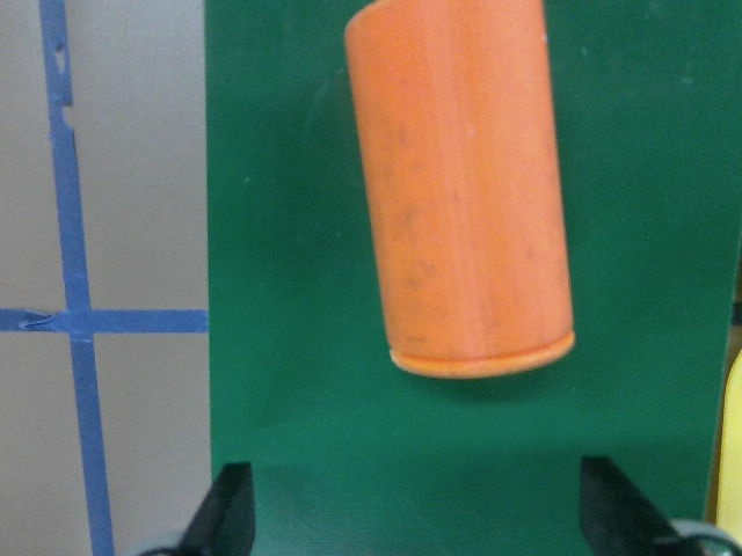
In the gripper's own frame, what is the left/right and up/down move toward the plain orange cylinder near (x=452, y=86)?
It needs 0.006 m right and 0.104 m up.
